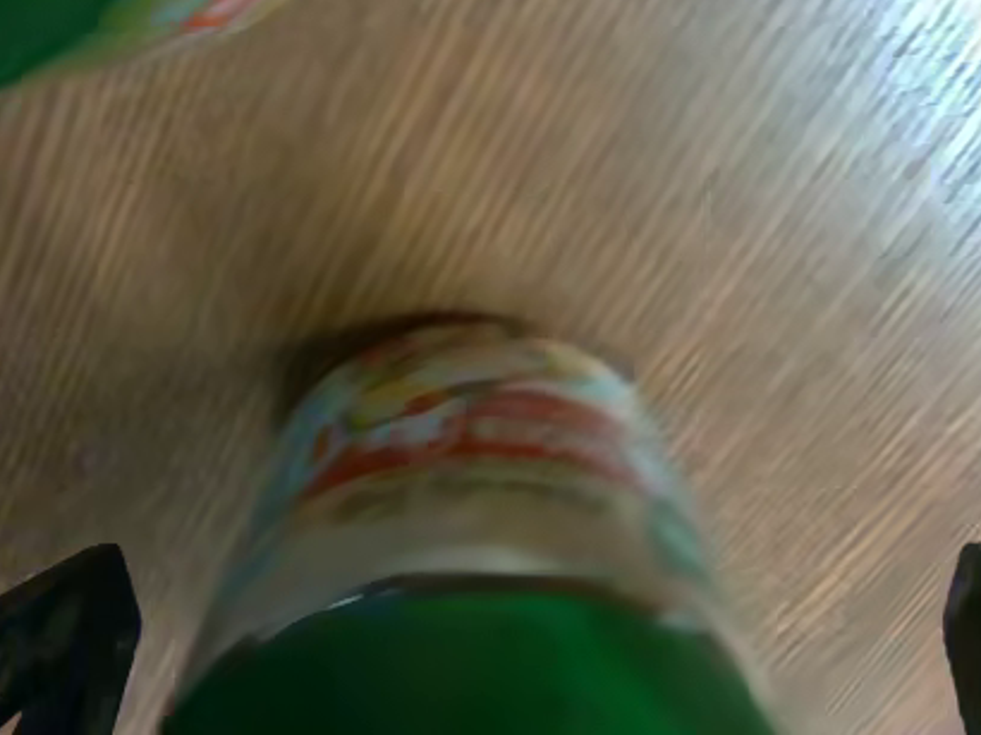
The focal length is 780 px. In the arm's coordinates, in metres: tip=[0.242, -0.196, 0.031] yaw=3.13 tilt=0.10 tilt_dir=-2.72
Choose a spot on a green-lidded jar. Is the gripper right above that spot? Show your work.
Green-lidded jar: at (474, 475)
Where the gripper would land: (529, 413)
Error right in the picture ≈ -0.008 m
Error up in the picture ≈ 0.021 m (measured in the arm's xy plane; from this camera angle, the point appears below the landing spot)
Picture right, in the arm's axes = (cos(yaw), sin(yaw)) = (cos(3.13), sin(3.13)) = (-1.000, 0.012)
Picture up, in the arm's axes = (-sin(yaw), cos(yaw)) = (-0.012, -1.000)
Move = error right * picture right + error up * picture up = -0.008 * (-1.000, 0.012) + 0.021 * (-0.012, -1.000) = (0.008, -0.021) m
Target = tip + move = (0.242, -0.196) + (0.008, -0.021) = (0.250, -0.217) m
Length of the move = sqrt(0.008^2 + (-0.021)^2) = 0.022 m
Lined up (within 0.02 m)? 0.022 >= 0.02, so no
